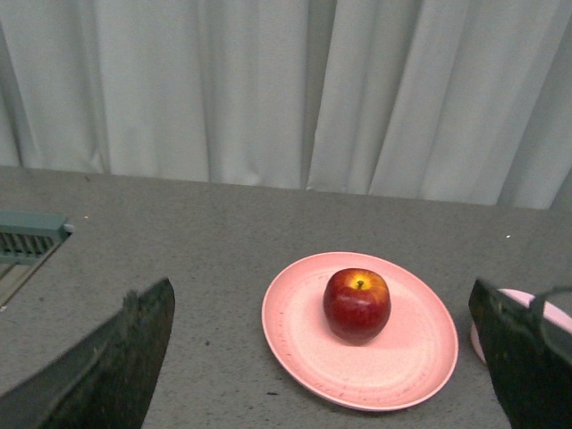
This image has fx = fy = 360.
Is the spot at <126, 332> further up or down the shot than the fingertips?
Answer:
Down
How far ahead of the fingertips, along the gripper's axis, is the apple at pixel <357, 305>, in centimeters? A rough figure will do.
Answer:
20 centimeters
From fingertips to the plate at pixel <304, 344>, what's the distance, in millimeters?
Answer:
334 millimeters
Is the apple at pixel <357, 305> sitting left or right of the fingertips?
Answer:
Right
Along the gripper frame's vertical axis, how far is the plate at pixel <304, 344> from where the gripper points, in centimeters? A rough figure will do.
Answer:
Down by 26 centimeters
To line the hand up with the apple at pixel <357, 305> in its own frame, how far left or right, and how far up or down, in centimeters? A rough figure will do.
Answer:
Right by 7 centimeters / down by 20 centimeters
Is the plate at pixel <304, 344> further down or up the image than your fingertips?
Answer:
Down
